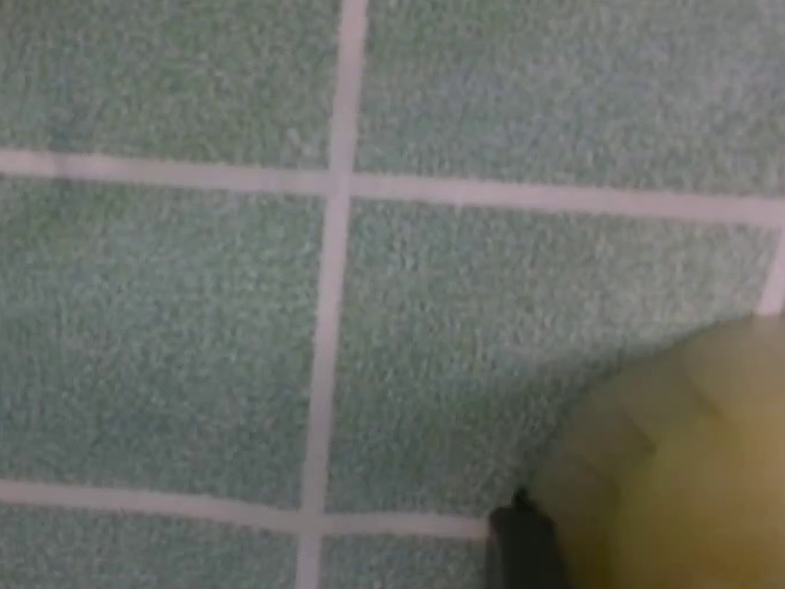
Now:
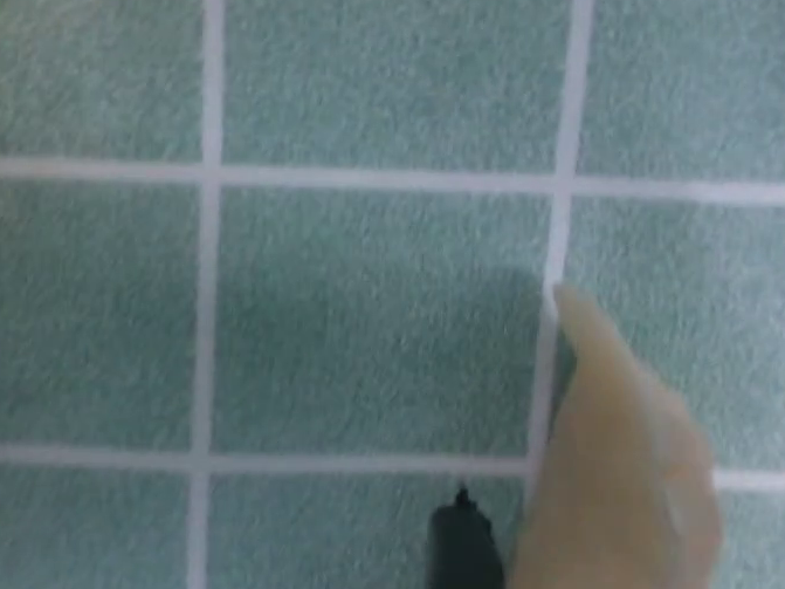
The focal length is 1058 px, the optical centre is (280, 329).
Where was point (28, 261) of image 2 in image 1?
out of view
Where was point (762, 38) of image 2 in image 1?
out of view
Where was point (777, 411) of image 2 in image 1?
out of view
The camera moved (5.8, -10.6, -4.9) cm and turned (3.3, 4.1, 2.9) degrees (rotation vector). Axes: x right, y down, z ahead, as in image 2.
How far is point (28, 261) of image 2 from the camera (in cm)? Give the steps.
Same point in image 1: out of view, so can't triangulate
Estimated depth ≈ 14.8 cm
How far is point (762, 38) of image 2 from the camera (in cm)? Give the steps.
Same point in image 1: out of view, so can't triangulate
Estimated depth ≈ 14.2 cm
